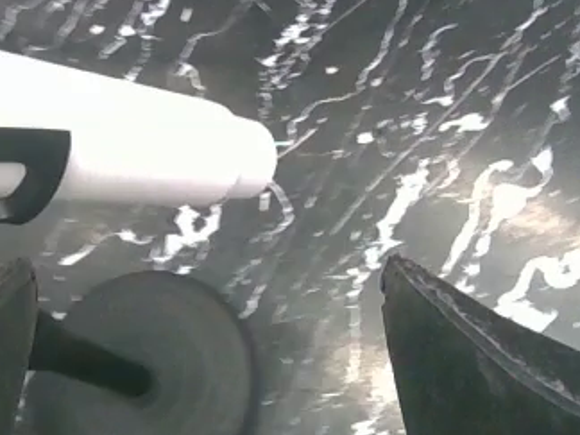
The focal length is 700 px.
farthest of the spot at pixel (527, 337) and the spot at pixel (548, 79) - The spot at pixel (548, 79).
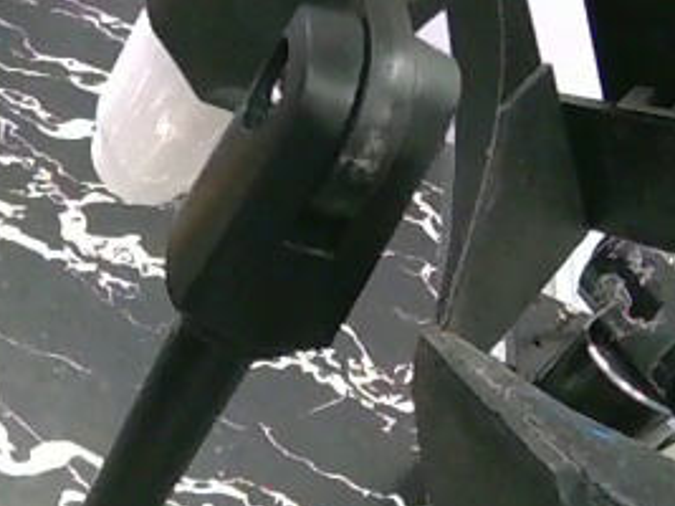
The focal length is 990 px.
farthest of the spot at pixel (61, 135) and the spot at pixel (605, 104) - The spot at pixel (61, 135).
